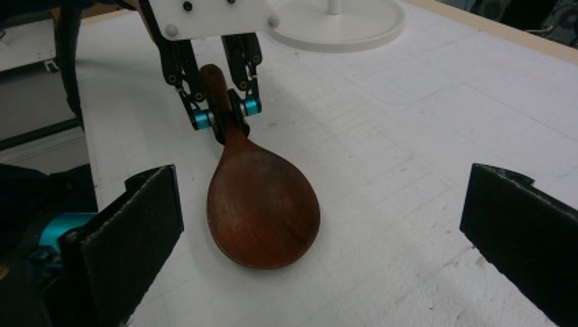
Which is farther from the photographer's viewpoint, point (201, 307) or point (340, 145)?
point (340, 145)

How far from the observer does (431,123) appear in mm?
280

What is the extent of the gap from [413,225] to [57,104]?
5.793ft

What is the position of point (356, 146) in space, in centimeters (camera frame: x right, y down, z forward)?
(6.0, -1.5, 26.3)

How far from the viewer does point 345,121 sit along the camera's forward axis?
11.32 inches

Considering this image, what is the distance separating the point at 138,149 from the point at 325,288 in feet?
0.686

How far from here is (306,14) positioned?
45.0 cm

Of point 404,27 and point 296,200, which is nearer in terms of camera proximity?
point 296,200

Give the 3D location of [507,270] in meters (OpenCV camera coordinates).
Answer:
(0.055, 0.027, 0.074)

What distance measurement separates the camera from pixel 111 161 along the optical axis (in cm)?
26.7

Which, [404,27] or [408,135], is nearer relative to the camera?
[408,135]

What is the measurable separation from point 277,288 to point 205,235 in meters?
0.065

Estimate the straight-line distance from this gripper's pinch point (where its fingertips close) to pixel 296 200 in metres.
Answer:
0.089

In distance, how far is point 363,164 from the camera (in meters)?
0.249

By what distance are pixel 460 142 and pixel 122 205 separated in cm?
27.3

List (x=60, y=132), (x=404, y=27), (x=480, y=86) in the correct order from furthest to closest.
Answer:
(x=60, y=132)
(x=404, y=27)
(x=480, y=86)

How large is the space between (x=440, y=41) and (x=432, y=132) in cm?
19.2

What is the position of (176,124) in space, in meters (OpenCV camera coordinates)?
(-0.113, -0.039, 0.299)

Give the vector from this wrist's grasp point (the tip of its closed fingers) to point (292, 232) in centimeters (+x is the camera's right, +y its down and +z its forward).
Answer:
(-0.7, 3.7, 7.6)

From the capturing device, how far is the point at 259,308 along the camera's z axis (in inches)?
6.90

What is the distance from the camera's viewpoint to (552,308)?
0.209 ft

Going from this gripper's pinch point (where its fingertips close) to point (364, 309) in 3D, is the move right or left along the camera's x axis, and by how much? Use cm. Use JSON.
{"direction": "right", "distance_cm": 3.5}

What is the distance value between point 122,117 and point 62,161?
1.127 meters

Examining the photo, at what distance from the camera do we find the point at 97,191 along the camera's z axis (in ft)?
0.800

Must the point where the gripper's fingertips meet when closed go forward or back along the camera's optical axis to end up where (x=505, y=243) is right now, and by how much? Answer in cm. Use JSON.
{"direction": "back", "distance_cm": 3.8}

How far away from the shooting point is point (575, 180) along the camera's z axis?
22.7 cm

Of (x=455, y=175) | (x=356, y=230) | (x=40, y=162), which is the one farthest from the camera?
(x=40, y=162)
